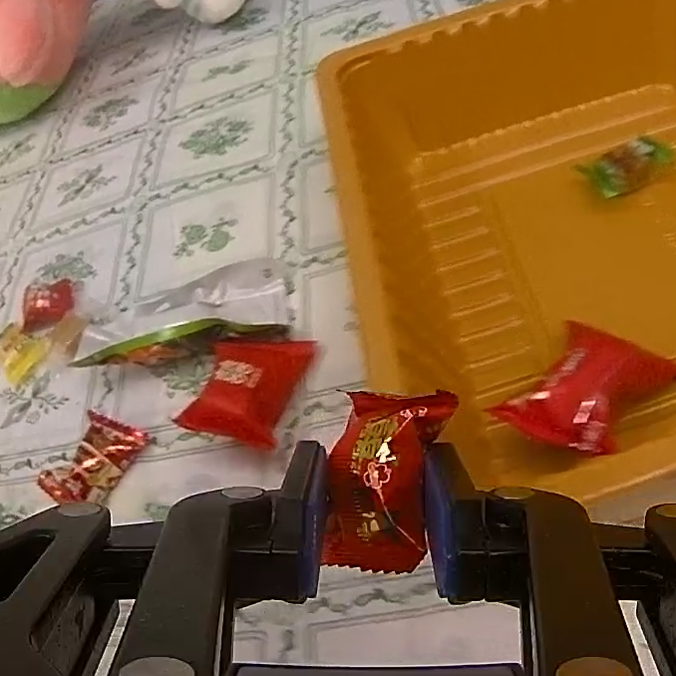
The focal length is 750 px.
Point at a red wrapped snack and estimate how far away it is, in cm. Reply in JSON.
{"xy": [382, 481], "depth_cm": 12.9}
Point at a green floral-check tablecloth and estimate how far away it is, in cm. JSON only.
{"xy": [197, 152], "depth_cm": 47.0}
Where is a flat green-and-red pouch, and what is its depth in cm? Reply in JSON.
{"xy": [177, 341], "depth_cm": 34.5}
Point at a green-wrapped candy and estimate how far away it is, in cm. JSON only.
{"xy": [626, 167], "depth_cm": 33.6}
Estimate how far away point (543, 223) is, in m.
0.35
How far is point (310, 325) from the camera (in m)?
0.35
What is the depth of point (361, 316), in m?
0.26
